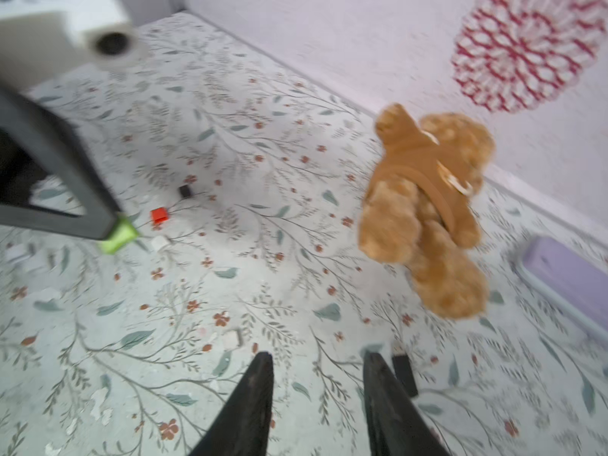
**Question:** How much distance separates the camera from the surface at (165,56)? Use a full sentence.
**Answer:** From the lens, the surface at (165,56) is about 21.1 in away.

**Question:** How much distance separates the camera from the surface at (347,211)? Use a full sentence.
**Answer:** From the lens, the surface at (347,211) is about 15.0 in away.

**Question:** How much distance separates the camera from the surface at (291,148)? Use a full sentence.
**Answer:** From the lens, the surface at (291,148) is about 17.3 in away.

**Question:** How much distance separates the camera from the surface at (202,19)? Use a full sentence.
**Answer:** From the lens, the surface at (202,19) is about 25.6 in away.

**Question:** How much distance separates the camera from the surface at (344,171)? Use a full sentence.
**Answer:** From the lens, the surface at (344,171) is about 16.6 in away.

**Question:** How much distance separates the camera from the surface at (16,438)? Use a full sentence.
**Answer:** From the lens, the surface at (16,438) is about 9.1 in away.

